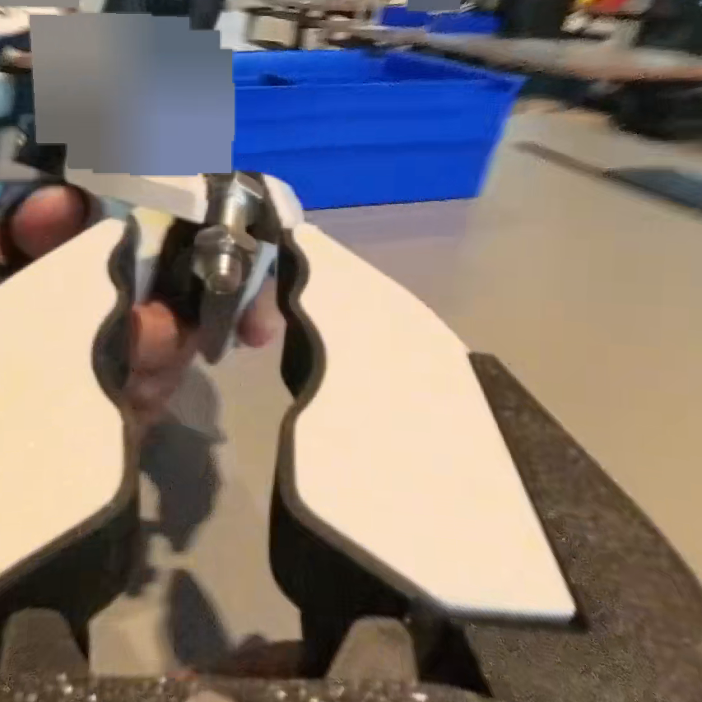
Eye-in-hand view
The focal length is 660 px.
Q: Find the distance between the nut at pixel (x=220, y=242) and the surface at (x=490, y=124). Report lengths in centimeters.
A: 48.1 cm
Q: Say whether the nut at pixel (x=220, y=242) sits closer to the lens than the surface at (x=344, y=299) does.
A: no
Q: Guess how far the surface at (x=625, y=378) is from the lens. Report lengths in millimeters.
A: 366 mm
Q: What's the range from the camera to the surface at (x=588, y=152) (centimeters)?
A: 77.8 cm
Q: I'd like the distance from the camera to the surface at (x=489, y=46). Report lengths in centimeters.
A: 280.9 cm
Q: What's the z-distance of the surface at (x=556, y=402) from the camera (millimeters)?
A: 340 mm
